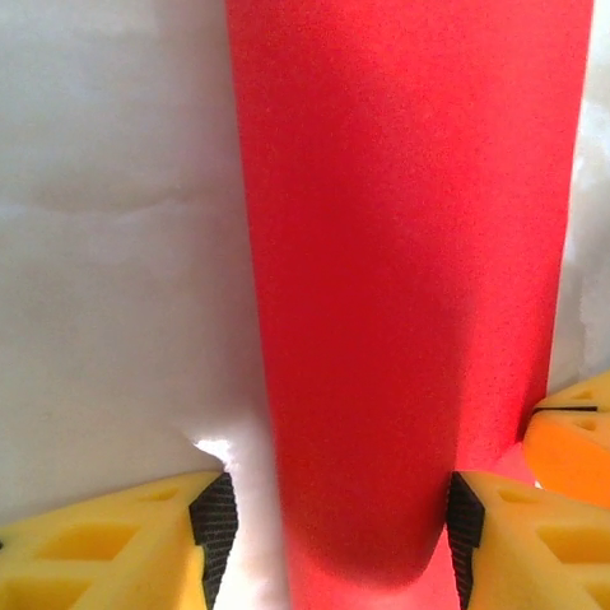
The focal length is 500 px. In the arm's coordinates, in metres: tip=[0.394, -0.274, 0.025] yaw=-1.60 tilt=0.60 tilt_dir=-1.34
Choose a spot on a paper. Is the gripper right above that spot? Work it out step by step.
Paper: at (405, 255)
Spot straight below the gripper: (322, 478)
Error right in the image ≈ 0.017 m
Error up in the image ≈ 0.043 m
Image right, in the arm's axes = (cos(yaw), sin(yaw)) = (cos(-1.60), sin(-1.60)) = (-0.029, -1.000)
Image up, in the arm's axes = (-sin(yaw), cos(yaw)) = (1.000, -0.029)
Move = error right · image right + error up · image up = 0.017 · (-0.029, -1.000) + 0.043 · (1.000, -0.029) = (0.043, -0.018) m
Target = tip + move = (0.394, -0.274) + (0.043, -0.018) = (0.437, -0.292) m
Distance to move = √(0.043² + (-0.018)²) = 0.047 m
Lined up (within 0.02 m)? 0.047 ≥ 0.02, so no
